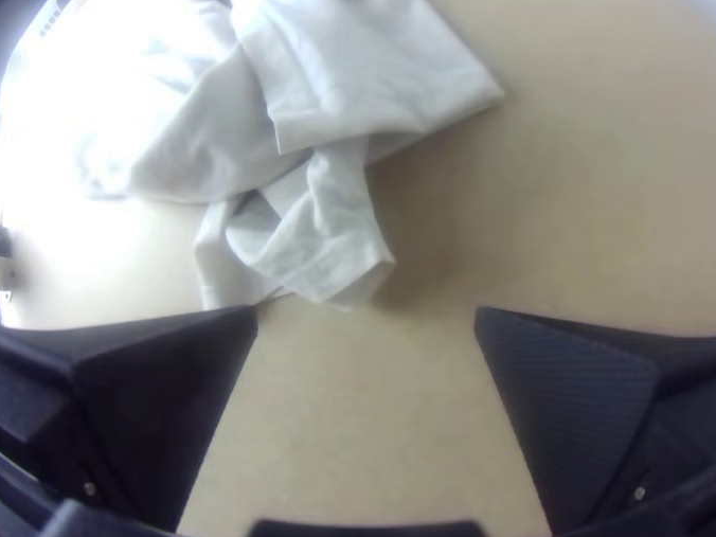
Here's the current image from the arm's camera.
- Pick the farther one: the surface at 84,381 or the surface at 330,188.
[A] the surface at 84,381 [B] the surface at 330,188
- B
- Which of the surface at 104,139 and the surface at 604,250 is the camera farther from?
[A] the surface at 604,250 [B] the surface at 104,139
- B
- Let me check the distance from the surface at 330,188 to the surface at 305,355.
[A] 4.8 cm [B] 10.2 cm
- B
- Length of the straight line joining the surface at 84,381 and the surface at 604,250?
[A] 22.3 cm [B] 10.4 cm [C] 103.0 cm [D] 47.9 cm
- A
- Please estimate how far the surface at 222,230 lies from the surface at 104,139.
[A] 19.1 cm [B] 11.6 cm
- A
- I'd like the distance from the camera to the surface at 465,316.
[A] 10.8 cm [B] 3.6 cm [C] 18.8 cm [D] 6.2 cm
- C
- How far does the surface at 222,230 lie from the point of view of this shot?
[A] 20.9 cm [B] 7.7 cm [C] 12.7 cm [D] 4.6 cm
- A
